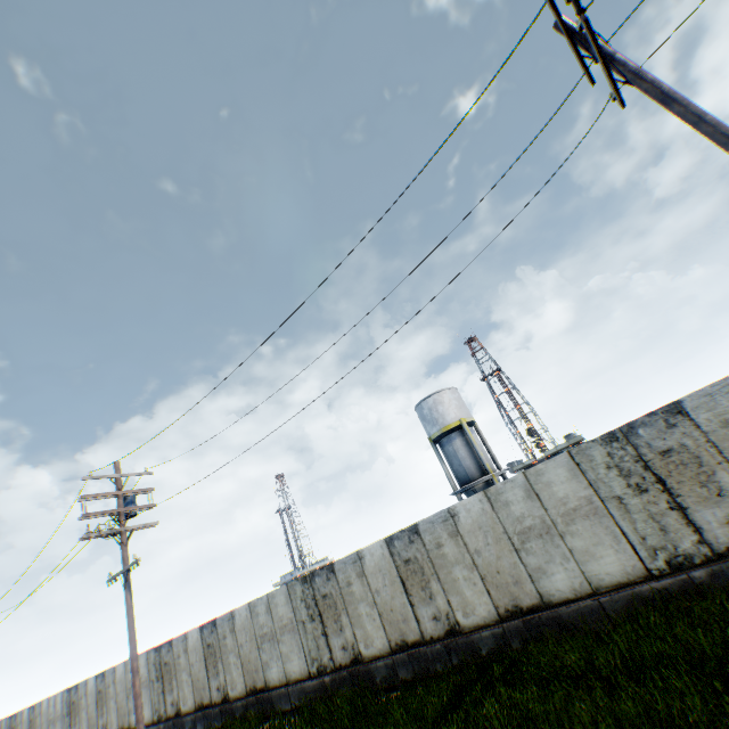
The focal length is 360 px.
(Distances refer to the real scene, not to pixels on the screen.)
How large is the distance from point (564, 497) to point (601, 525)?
91 cm

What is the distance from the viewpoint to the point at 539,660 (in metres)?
7.55

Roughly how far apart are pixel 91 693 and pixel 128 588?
53.8 ft

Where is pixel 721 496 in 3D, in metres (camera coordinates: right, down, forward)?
(7.23, 2.66, 7.38)

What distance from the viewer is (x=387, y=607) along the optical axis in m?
11.2

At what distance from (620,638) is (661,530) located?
8.20ft

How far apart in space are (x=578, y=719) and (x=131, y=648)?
12241 millimetres

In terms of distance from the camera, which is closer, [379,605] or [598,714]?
[598,714]

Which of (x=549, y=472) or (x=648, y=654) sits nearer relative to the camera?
(x=648, y=654)

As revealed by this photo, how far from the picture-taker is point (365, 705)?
364 inches

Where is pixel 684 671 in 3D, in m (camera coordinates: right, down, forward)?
(4.62, 4.43, 5.27)

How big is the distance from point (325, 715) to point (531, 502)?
8.12 meters

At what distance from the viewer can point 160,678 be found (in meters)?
17.2

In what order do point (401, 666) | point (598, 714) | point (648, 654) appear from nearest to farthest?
point (598, 714) → point (648, 654) → point (401, 666)

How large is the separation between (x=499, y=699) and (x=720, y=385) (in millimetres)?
7570

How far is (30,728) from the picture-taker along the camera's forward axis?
81.0 ft

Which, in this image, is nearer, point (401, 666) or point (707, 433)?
point (707, 433)

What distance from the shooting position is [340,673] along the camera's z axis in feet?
38.4

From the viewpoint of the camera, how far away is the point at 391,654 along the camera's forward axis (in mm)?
10859

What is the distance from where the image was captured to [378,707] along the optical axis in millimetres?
9336

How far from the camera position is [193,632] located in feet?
53.6

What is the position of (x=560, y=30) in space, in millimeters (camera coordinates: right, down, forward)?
(3228, -5492, 5988)

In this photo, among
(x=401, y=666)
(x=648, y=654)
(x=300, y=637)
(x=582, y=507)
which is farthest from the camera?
(x=300, y=637)
